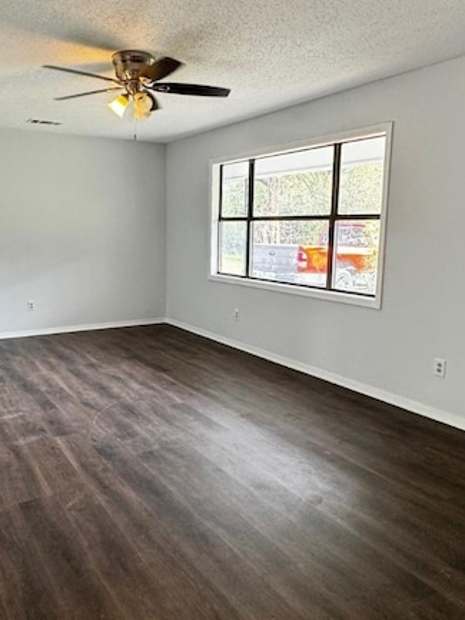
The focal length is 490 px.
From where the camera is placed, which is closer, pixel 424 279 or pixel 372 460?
pixel 372 460

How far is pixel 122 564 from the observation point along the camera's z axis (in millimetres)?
1982

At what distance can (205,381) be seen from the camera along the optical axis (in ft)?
14.4

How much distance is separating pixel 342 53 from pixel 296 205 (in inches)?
68.7

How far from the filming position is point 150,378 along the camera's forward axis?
4429mm

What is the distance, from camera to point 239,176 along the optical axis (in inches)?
220

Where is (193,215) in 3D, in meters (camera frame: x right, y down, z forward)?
(-0.53, -1.20, 6.14)

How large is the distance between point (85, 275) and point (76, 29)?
12.6 feet

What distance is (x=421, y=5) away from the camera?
2579 millimetres

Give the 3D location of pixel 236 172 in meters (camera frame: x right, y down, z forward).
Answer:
(0.01, -1.59, 5.62)

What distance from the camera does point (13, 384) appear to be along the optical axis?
4.11 meters

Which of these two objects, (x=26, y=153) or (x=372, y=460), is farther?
(x=26, y=153)

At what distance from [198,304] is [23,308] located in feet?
7.19

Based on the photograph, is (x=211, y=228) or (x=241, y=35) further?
(x=211, y=228)

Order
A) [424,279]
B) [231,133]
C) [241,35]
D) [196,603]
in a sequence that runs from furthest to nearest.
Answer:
[231,133] → [424,279] → [241,35] → [196,603]

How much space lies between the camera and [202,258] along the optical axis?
6.07 metres

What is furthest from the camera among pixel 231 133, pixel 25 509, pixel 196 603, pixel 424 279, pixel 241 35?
pixel 231 133

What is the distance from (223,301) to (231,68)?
282 centimetres

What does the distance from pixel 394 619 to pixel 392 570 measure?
0.88 feet

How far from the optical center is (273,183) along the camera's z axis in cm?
515

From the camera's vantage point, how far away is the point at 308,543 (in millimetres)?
2202

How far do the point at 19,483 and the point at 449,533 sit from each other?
2139 millimetres

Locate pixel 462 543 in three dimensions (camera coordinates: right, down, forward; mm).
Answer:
(990, 1022, 2279)
